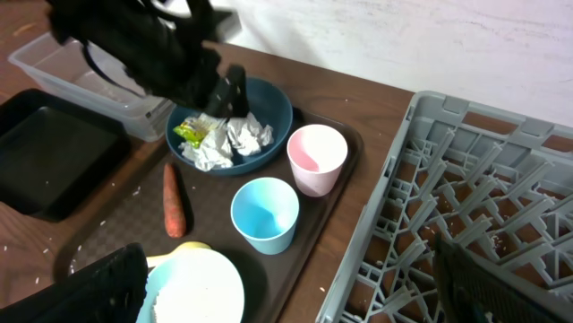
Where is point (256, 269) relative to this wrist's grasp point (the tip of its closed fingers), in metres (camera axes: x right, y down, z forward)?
(-0.034, 0.102, 0.270)

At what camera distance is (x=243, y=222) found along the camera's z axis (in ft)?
1.118

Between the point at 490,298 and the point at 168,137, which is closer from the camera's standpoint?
the point at 490,298

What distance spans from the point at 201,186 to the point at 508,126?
43.3cm

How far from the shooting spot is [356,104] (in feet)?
1.728

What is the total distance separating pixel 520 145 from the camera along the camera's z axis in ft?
1.258

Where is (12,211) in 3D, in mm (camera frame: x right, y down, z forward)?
(-415, 78, 441)

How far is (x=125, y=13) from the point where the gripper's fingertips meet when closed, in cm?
25.0

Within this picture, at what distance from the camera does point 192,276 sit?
1.136ft

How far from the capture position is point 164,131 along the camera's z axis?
1.663 feet

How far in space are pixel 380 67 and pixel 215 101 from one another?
0.352 m

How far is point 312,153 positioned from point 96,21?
277mm

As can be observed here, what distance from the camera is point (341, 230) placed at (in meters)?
0.388

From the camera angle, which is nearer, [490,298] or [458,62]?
[490,298]

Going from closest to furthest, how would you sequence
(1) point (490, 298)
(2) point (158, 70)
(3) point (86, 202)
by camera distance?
(1) point (490, 298)
(2) point (158, 70)
(3) point (86, 202)

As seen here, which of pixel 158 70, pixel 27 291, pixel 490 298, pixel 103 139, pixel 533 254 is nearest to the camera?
pixel 490 298

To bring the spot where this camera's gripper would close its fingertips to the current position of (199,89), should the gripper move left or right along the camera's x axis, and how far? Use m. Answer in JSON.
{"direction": "left", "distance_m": 0.089}

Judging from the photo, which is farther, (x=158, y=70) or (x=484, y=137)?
(x=484, y=137)

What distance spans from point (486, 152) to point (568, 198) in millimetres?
106

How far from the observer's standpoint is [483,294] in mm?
73

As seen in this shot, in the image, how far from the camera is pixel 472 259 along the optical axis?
7.7 centimetres

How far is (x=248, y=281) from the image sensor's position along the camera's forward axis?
1.171 feet

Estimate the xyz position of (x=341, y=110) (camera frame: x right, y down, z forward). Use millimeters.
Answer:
(103, -88, 520)

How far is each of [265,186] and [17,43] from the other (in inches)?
32.63

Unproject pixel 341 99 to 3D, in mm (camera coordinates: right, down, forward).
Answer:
(107, -112, 537)

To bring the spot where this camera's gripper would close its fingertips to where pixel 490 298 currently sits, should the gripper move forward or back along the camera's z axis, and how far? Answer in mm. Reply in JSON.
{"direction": "back", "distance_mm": 24}

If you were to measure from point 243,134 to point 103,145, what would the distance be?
26.7 centimetres
